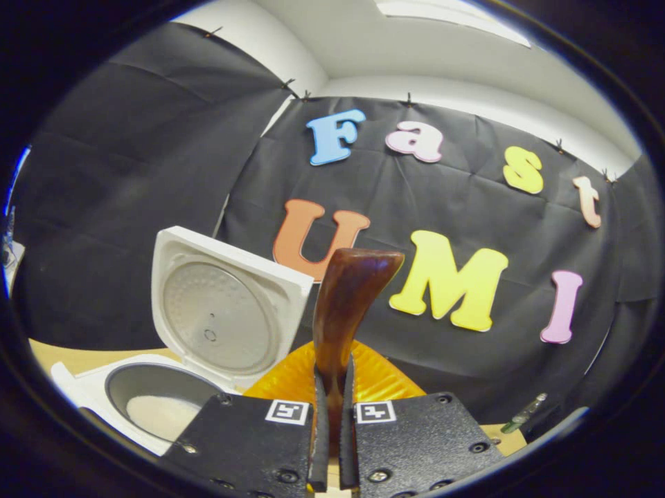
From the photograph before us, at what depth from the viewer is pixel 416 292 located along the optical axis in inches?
24.01

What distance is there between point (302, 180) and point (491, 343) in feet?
2.980

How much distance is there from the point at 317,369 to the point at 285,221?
0.713 m

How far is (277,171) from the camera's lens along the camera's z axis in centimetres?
82.3

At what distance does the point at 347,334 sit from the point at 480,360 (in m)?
0.675

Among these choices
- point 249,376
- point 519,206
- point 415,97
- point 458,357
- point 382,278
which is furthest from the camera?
point 415,97

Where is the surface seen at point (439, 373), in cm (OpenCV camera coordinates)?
(31.6, 41.3, 50.2)

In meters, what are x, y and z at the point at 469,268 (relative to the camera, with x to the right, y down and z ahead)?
(0.418, 0.064, 0.586)

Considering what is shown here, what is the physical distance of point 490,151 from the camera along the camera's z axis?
62.9 centimetres

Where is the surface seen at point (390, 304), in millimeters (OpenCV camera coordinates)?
(170, 185, 617)

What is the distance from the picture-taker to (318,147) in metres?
0.817

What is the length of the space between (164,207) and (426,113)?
3.718 feet

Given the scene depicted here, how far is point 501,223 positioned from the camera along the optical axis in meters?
0.581

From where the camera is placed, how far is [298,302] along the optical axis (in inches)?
9.09

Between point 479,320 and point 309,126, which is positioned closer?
point 479,320

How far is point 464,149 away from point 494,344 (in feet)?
2.584

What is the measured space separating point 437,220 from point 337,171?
0.405m

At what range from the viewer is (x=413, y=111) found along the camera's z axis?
0.753m

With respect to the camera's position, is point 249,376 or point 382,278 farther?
point 249,376

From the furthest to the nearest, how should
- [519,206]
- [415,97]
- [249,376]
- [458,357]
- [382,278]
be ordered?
[415,97] > [519,206] > [458,357] > [249,376] > [382,278]

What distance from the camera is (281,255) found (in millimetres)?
729

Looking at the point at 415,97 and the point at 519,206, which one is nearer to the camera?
the point at 519,206

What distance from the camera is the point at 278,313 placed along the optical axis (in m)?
0.228
